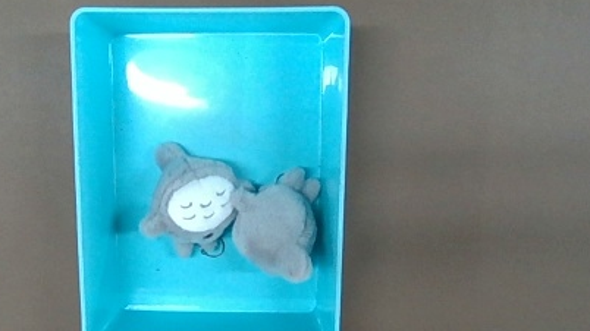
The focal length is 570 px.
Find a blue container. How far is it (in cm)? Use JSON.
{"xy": [238, 84], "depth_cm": 59.3}
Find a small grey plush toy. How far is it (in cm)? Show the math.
Location: (273, 227)
Edge pixels: (270, 272), (276, 182)
Size in the image = √((276 − 270)² + (272 − 182)²) = 90 px
Actual size ≈ 8.8 cm
Distance = focal length × actual size ÷ size in the image = 570 × 8.8 ÷ 90 = 55.7 cm
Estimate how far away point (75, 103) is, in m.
0.503
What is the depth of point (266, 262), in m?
0.551
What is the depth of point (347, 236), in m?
0.616
